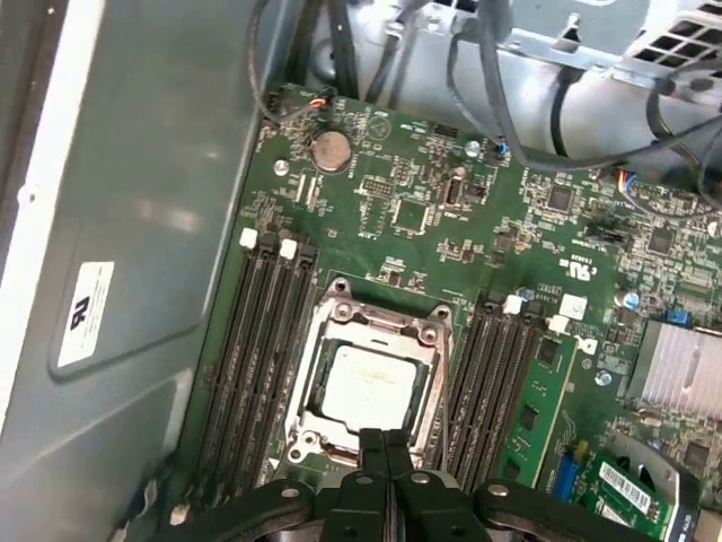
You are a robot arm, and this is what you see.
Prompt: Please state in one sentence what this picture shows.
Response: The picture shows the interior of an open computer case, with a green motherboard and a black gripper positioned near the processor socket.

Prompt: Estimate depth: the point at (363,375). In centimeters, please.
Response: 23.0

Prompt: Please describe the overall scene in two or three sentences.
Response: The view looks down into an open grey metal computer case containing a large green circuit board. A processor sits in a metal-framed socket between two groups of dark memory slots, and dark cables run along the upper part of the case. The black jaws of a gripper extend into view from the bottom edge.

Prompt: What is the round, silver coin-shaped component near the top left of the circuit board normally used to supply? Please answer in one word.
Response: Power

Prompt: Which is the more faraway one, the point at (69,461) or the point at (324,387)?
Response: point at (324,387)

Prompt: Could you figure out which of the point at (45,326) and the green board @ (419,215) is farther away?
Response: green board @ (419,215)

